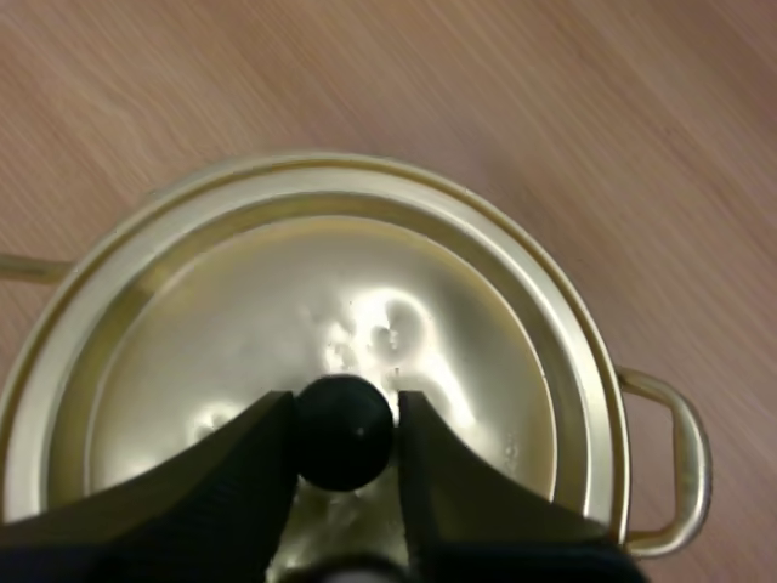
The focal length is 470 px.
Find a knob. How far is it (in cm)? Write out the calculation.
Position in the image: (346, 419)
Edge pixels: (343, 374), (345, 491)
Size in pixels = √((345 − 343)² + (491 − 374)²) = 117 px
Real size ≈ 2.9 cm
Depth = focal length × real size ÷ size in pixels = 470 × 2.9 ÷ 117 = 11.6 cm
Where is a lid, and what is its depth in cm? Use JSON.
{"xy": [401, 305], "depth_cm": 14.3}
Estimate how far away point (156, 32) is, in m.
0.223
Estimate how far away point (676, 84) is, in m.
0.272
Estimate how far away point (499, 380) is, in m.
0.146
